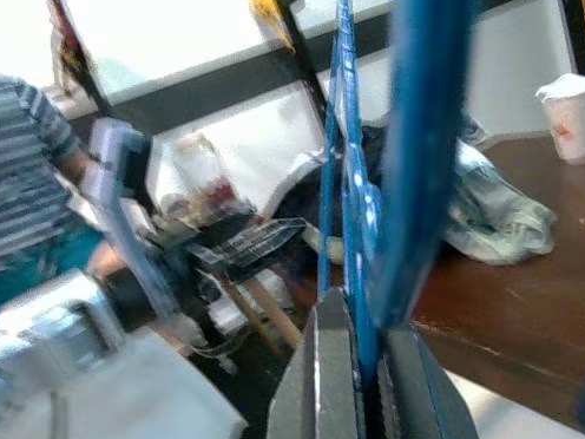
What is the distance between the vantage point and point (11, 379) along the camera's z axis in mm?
291

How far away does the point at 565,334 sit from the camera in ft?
1.343

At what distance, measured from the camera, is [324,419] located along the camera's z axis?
0.068 meters

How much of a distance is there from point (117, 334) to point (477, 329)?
13.45 inches

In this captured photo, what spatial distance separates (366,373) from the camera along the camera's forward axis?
0.254 feet

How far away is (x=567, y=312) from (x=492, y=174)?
249mm

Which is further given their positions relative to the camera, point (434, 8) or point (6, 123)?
point (6, 123)

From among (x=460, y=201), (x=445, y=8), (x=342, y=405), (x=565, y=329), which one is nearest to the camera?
(x=445, y=8)

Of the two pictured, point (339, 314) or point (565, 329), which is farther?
point (565, 329)

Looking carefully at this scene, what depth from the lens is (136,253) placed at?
0.307 m

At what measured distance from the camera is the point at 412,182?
5.3 cm

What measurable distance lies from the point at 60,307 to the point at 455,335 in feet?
1.193

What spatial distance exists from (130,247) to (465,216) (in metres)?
0.466

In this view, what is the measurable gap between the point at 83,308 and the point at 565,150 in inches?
31.09

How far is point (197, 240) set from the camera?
335 millimetres

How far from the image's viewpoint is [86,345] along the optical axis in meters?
0.312

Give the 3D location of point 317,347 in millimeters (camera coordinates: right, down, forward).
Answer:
(4, 22, 80)

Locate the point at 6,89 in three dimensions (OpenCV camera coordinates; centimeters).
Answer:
(-56.4, -25.7, 97.9)

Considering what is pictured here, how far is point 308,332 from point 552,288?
477 mm

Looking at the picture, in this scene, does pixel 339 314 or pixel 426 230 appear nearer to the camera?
pixel 426 230

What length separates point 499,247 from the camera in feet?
1.867

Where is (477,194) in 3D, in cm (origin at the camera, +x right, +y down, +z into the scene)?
(24.6, -3.4, 62.6)

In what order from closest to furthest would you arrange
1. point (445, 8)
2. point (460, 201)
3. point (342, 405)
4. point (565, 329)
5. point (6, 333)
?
point (445, 8) → point (342, 405) → point (6, 333) → point (565, 329) → point (460, 201)
